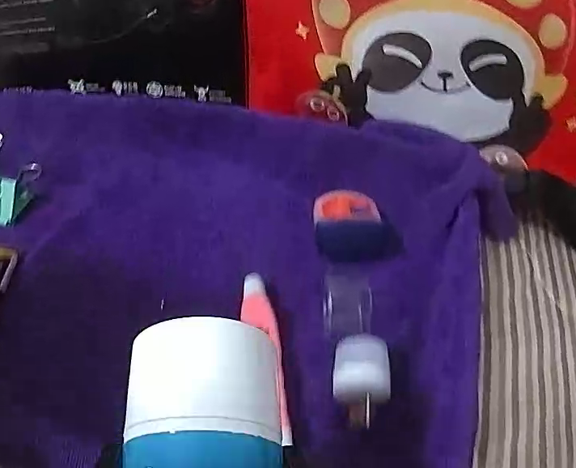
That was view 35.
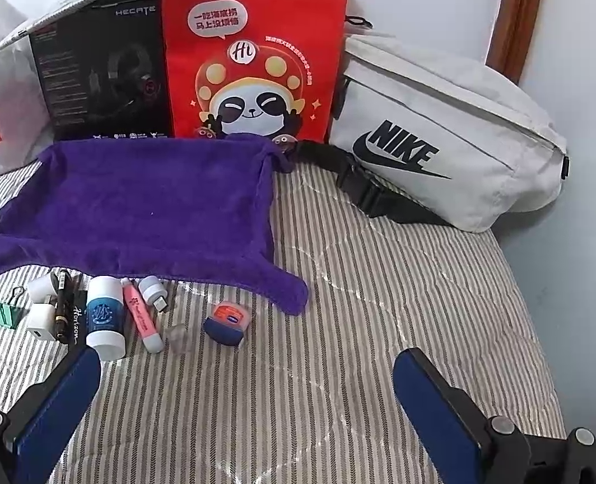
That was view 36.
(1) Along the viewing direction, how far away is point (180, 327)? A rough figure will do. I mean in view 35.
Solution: 103 mm
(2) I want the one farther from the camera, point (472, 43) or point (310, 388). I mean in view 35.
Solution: Point (472, 43)
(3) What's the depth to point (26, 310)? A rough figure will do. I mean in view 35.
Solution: 218 mm
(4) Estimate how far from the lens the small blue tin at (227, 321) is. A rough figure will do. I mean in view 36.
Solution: 291 mm
